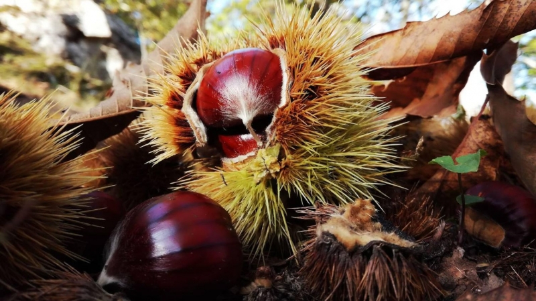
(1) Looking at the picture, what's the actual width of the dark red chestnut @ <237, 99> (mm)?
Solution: 24mm
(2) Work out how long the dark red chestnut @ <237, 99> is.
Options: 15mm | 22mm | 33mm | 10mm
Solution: 33mm
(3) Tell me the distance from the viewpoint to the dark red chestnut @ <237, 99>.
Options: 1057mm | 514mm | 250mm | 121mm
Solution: 121mm
